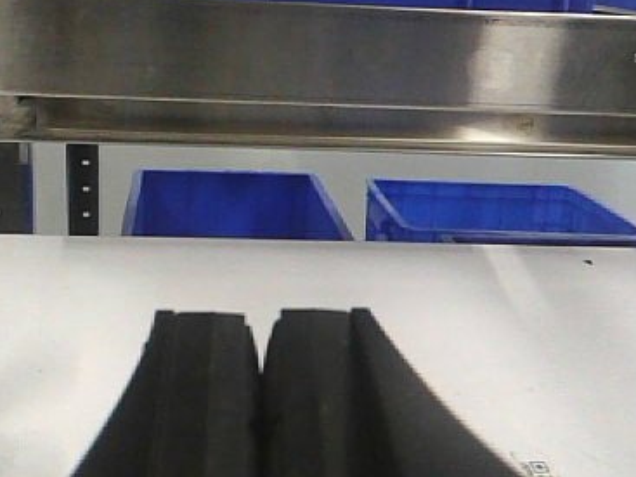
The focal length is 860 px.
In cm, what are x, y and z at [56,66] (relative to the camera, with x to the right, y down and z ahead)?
(-16.9, -11.0, 53.7)

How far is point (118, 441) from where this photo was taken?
3.43 inches

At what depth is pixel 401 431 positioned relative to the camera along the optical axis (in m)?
0.086

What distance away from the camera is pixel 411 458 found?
0.266 ft

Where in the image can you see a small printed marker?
[534, 465]

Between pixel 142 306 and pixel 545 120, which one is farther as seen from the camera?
pixel 545 120

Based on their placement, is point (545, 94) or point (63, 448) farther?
point (545, 94)

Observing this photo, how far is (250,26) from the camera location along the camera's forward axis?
0.544 m

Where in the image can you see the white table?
(609, 347)

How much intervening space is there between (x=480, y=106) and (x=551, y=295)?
0.134m

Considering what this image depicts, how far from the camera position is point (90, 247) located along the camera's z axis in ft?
1.921

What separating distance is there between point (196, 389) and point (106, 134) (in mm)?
513

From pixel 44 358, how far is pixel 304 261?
0.629 feet

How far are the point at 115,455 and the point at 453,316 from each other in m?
0.473

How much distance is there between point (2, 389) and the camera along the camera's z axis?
439 millimetres

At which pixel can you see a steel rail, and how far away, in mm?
(402, 78), 573 mm

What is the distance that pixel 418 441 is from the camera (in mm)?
84

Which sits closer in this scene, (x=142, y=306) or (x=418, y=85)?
(x=142, y=306)

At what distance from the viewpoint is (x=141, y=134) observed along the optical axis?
0.584 meters

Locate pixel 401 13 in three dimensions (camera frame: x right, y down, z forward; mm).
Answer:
(55, -149, 557)
